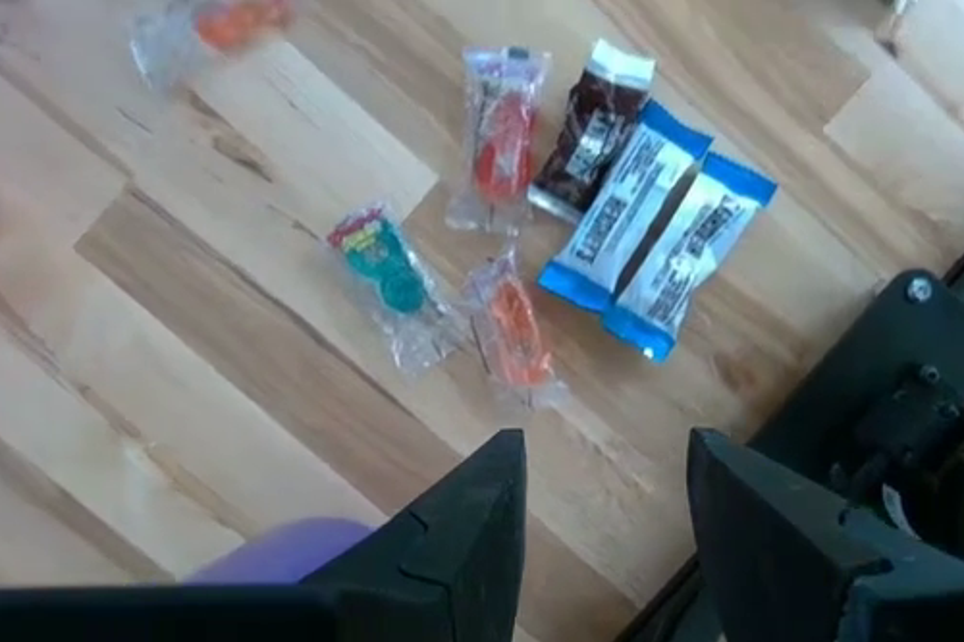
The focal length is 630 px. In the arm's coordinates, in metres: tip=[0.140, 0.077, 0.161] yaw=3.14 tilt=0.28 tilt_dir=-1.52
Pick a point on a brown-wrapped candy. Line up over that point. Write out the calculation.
Brown-wrapped candy: at (608, 99)
Going straight down, the gripper lands at: (587, 354)
Error right in the image ≈ 0.008 m
Error up in the image ≈ 0.110 m
Image right, in the arm's axes = (cos(yaw), sin(yaw)) = (cos(3.14), sin(3.14)) = (-1.000, 0.002)
Image up, in the arm's axes = (-sin(yaw), cos(yaw)) = (-0.002, -1.000)
Move = error right × image right + error up × image up = 0.008 × (-1.000, 0.002) + 0.110 × (-0.002, -1.000) = (-0.008, -0.110) m
Goal = tip + move = (0.140, 0.077) + (-0.008, -0.110) = (0.132, -0.033) m
Length of the move = √((-0.008)² + (-0.110)²) = 0.110 m
Already lined up (within 0.02 m)? 0.110 ≥ 0.02, so no
